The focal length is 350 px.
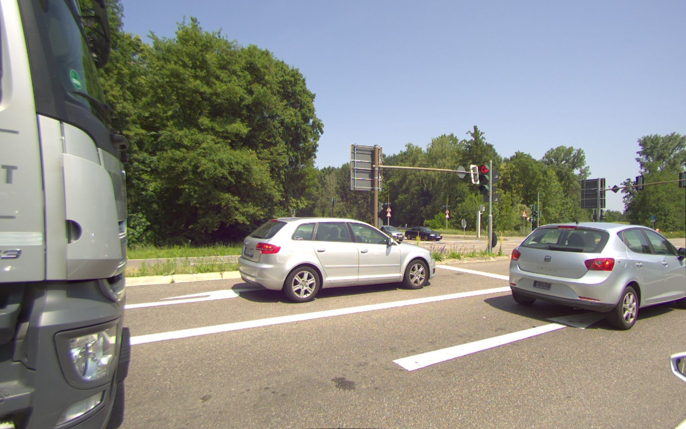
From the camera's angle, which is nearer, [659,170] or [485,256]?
[485,256]

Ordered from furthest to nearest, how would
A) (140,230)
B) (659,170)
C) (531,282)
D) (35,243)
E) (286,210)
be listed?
(659,170), (286,210), (140,230), (531,282), (35,243)

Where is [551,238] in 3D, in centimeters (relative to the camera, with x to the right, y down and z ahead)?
(312, 31, 532)

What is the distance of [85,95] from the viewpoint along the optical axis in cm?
172

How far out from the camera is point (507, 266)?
5739mm

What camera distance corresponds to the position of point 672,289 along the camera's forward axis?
18.7 feet

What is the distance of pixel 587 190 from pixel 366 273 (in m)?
41.7

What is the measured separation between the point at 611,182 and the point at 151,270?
1721 inches

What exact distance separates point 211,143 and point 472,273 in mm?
16653

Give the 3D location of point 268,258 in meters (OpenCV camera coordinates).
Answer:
(-1.26, 0.65, 5.77)

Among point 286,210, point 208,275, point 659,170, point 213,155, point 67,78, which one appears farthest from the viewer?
point 659,170

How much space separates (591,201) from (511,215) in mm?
19679

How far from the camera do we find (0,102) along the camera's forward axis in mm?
17345

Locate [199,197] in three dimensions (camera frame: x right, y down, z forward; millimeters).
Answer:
(-9027, -1183, 21712)

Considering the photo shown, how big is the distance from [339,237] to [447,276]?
3.21 meters

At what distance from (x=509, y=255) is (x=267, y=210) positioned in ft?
82.0

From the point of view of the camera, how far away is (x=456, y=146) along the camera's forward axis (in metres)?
75.3

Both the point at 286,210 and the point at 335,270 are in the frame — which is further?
the point at 286,210

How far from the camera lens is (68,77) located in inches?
67.6

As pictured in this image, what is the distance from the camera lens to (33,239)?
56.8 inches

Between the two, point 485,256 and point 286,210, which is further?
point 286,210

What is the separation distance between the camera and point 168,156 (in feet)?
67.3

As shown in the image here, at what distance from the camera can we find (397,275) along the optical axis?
7.20 metres
